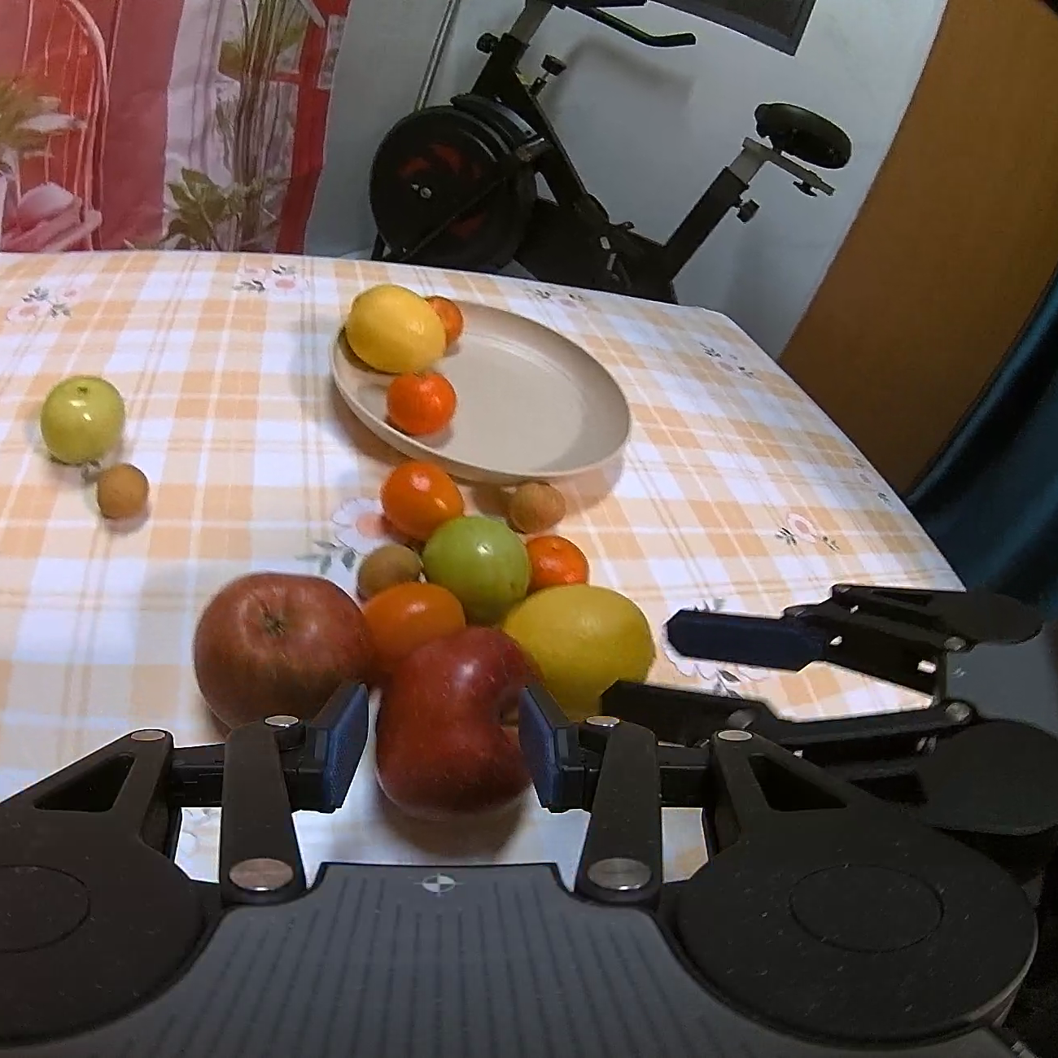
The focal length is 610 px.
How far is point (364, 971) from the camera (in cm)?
4.5
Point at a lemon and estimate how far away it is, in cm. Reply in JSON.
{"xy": [395, 328], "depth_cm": 35.3}
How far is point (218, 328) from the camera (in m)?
0.393
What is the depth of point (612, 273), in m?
1.170
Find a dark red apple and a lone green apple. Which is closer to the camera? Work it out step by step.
Dark red apple: at (450, 725), depth ~ 17.7 cm
Lone green apple: at (81, 420), depth ~ 26.0 cm
Compare the depths: 17.7 < 26.0
Answer: dark red apple
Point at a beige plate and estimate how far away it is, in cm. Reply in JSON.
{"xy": [535, 408], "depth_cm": 39.8}
